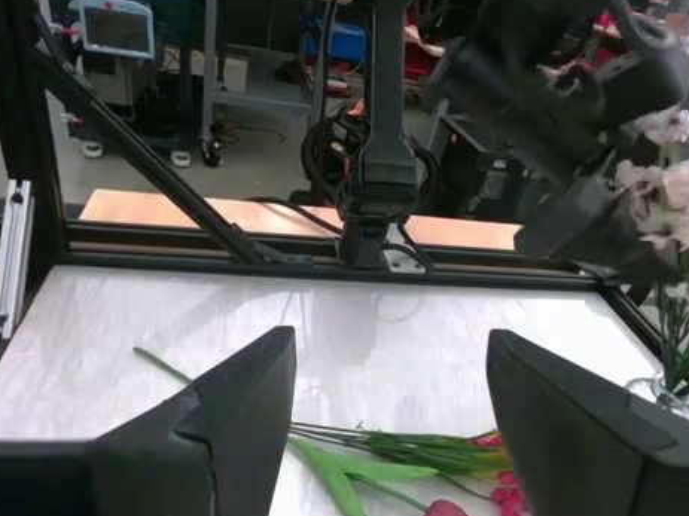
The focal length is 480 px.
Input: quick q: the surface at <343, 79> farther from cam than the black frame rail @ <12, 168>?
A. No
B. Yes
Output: B.
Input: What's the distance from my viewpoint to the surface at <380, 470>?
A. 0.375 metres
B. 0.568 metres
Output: A.
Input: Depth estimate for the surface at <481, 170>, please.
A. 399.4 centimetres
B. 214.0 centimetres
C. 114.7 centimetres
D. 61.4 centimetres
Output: B.
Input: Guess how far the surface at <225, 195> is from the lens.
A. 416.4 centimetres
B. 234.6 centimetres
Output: B.
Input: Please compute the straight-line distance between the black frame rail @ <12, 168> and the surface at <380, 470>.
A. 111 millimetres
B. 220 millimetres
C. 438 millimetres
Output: C.
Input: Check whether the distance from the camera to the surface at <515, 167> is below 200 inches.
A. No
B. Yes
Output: B.
